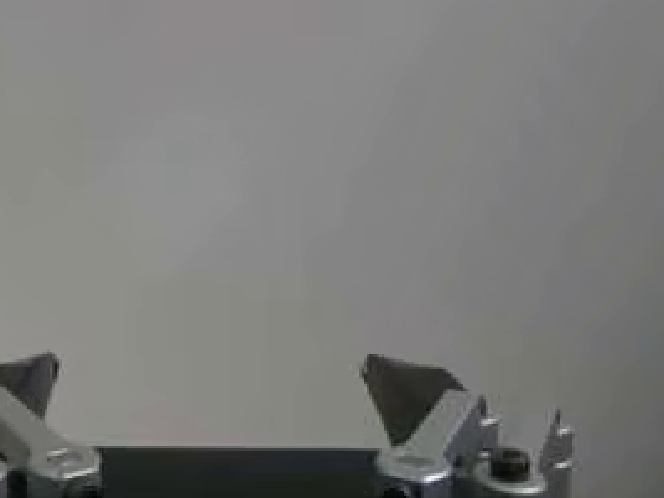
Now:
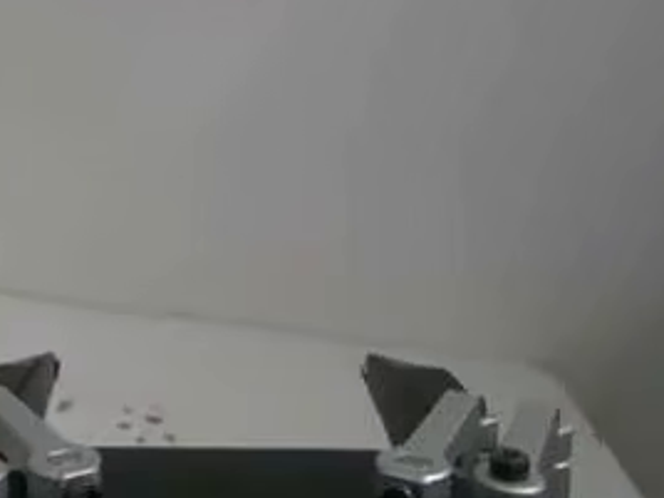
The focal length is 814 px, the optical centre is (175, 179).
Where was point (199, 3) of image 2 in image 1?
[173, 143]
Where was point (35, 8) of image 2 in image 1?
[0, 151]
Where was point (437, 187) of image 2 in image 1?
[428, 328]
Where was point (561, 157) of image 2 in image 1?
[554, 293]
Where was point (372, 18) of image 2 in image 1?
[353, 155]
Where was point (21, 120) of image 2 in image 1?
out of view
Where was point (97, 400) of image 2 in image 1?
out of view
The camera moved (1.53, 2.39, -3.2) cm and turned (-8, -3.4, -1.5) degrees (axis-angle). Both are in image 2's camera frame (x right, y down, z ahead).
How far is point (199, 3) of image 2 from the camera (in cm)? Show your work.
In image 1: (173, 143)
Lens distortion: small
Corrected for the turn = (173, 143) rotated by (8, 3.4, 1.5) degrees = (224, 28)
Parallax in x = 224 - 199 = 25 px
Pixels from centre = 224 - 175 = 49 px
Depth = (focal length × move right - pixels from centre × move ahead) / parallax = (814 × 1.53 - 49 × (-3.2)) / 25 = (1245.42 - (-156.8)) / 25 = 1402.22 / 25 = 56.1 cm
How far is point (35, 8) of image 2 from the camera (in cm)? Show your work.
In image 1: (0, 151)
Lens distortion: small
Corrected for the turn = (0, 151) rotated by (8, 3.4, 1.5) degrees = (50, 33)
Parallax in y = 33 - 8 = 25 px
Pixels from centre = 33 - 179 = -146 px
Depth = (focal length × move down - pixels from centre × move ahead) / parallax = (814 × 2.39 - (-146) × (-3.2)) / 25 = (1945.46 - 467.2) / 25 = 1478.26 / 25 = 59.1 cm
